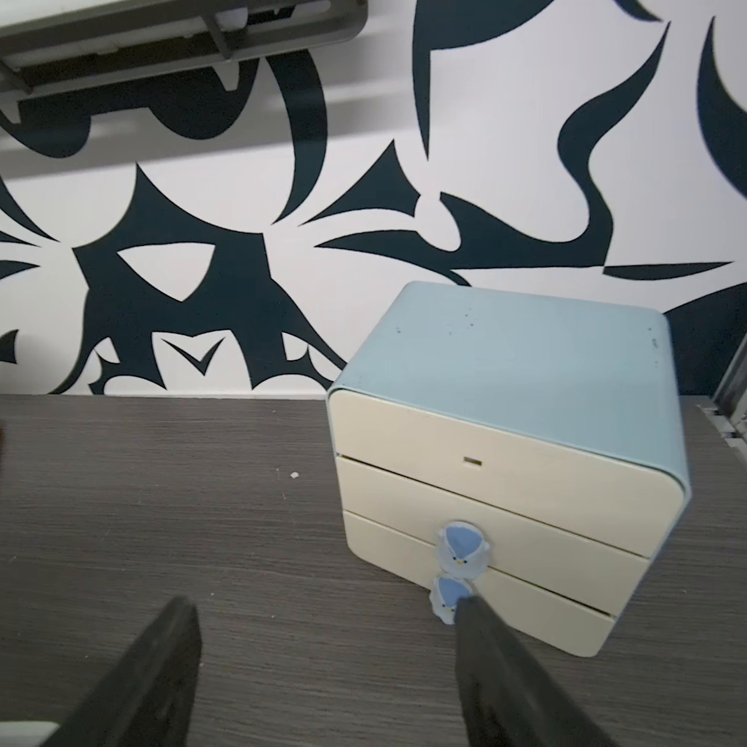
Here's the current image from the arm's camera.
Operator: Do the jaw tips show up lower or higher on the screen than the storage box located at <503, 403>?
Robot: lower
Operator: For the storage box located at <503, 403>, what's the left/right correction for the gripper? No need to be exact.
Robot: 8 cm right
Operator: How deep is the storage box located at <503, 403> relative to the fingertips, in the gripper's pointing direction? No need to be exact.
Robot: about 12 cm
